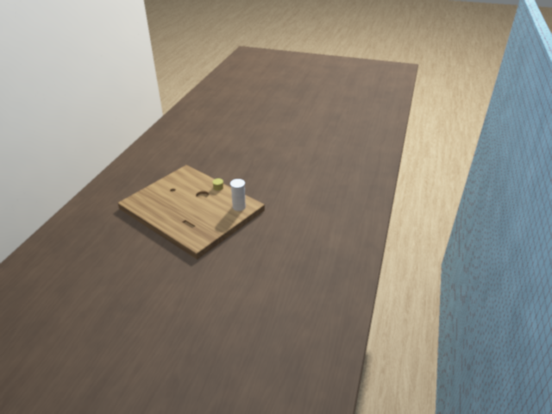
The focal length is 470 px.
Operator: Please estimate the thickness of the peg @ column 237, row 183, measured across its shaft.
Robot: 0.8 in
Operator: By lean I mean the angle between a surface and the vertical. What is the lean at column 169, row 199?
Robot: 90 deg
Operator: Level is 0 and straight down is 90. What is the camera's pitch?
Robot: 38 deg
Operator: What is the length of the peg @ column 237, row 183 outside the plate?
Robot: 1.8 in
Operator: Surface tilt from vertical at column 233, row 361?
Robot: 90 deg
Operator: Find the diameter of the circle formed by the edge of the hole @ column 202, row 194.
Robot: 0.9 in
